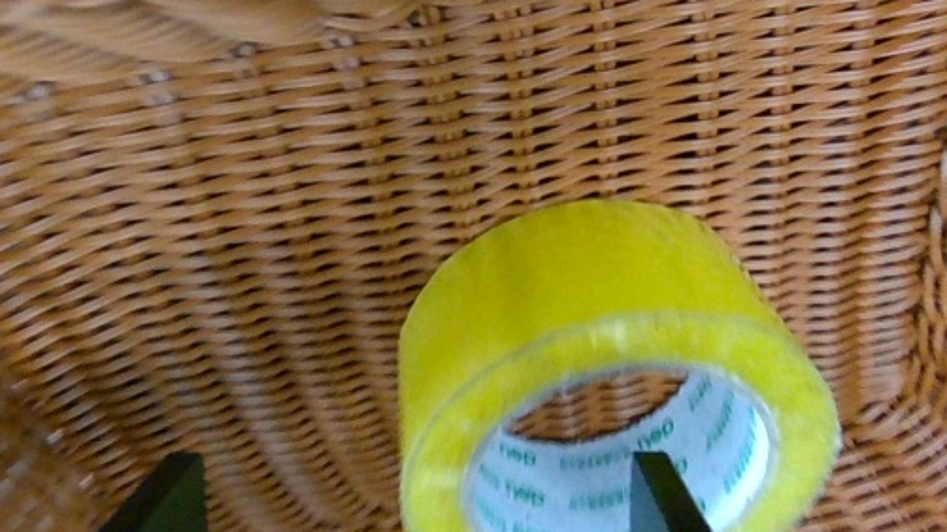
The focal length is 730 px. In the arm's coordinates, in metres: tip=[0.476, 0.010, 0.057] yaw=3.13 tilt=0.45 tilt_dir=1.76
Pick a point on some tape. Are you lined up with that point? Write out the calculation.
Tape: at (593, 300)
Going straight down, the gripper lands at: (418, 437)
Offset right in the picture ~ 0.042 m
Offset up in the picture ~ 0.031 m
Picture right, in the arm's axes = (cos(yaw), sin(yaw)) = (cos(3.13), sin(3.13)) = (-1.000, 0.012)
Picture up, in the arm's axes = (-sin(yaw), cos(yaw)) = (-0.012, -1.000)
Move = offset right * picture right + offset up * picture up = 0.042 * (-1.000, 0.012) + 0.031 * (-0.012, -1.000) = (-0.042, -0.030) m
Target = tip + move = (0.476, 0.010) + (-0.042, -0.030) = (0.434, -0.020) m
Distance to move = sqrt((-0.042)**2 + (-0.030)**2) = 0.052 m
Lined up (within 0.02 m)? 0.052 >= 0.02, so no
